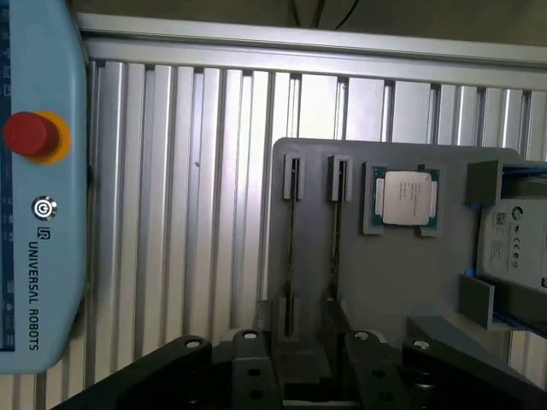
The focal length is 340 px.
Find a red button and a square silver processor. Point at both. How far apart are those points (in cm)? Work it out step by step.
Red button: at (31, 136), depth ≈ 21.4 cm
Square silver processor: at (405, 194), depth ≈ 26.4 cm
Offset in the image plane ≈ 26.2 cm
Depth offset = 26.4 - 21.4 = 5.0 cm
Distance = sqrt(offset in the image plane^2 + depth offset^2) = sqrt(26.2^2 + 5.0^2) = 26.7 cm
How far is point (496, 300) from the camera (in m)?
0.253
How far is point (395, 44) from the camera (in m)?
0.278
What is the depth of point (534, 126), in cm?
28.8
